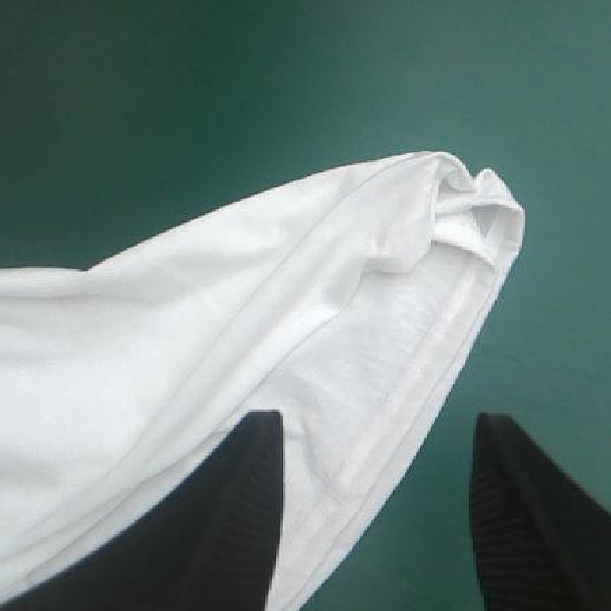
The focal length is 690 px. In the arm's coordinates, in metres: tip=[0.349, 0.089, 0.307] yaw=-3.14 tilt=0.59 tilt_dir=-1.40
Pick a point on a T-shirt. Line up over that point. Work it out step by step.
T-shirt: at (205, 328)
Going straight down, the gripper lands at: (419, 446)
Error right in the picture ≈ -0.109 m
Error up in the picture ≈ 0.056 m
Picture right, in the arm's axes = (cos(yaw), sin(yaw)) = (cos(-3.14), sin(-3.14)) = (-1.000, -0.002)
Picture up, in the arm's axes = (-sin(yaw), cos(yaw)) = (0.002, -1.000)
Move = error right × picture right + error up × picture up = -0.109 × (-1.000, -0.002) + 0.056 × (0.002, -1.000) = (0.109, -0.056) m
New position = tip + move = (0.349, 0.089) + (0.109, -0.056) = (0.458, 0.033) m
Distance to move = √(0.109² + (-0.056)²) = 0.123 m
Lined up already (within 0.02 m)? 0.123 ≥ 0.02, so no
